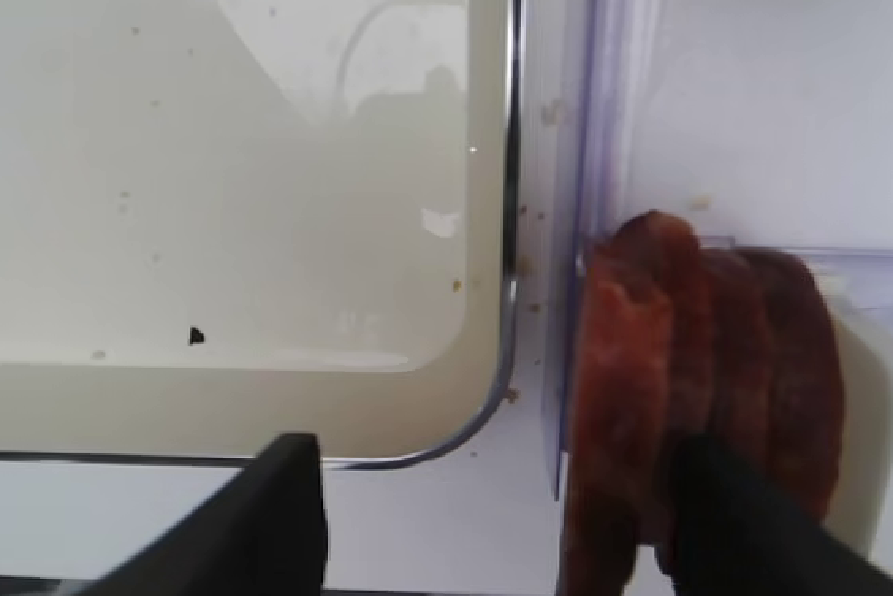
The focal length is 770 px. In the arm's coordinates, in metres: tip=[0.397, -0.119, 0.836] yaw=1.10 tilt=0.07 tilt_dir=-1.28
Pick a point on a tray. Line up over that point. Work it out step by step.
Tray: pixel (228, 164)
Where the gripper would land: (512, 304)
Gap right in the picture ≈ -0.062 m
Gap up in the picture ≈ 0.033 m
Picture right, in the arm's axes = (cos(yaw), sin(yaw)) = (cos(1.10), sin(1.10)) = (0.454, 0.891)
Picture up, in the arm's axes = (-sin(yaw), cos(yaw)) = (-0.891, 0.454)
Move = gap right × picture right + gap up × picture up = -0.062 × (0.454, 0.891) + 0.033 × (-0.891, 0.454) = (-0.058, -0.040) m
New position = tip + move = (0.397, -0.119) + (-0.058, -0.040) = (0.339, -0.159) m
Length of the move = √((-0.058)² + (-0.040)²) = 0.070 m
Lined up to begin with (within 0.02 m)? 0.070 ≥ 0.02, so no
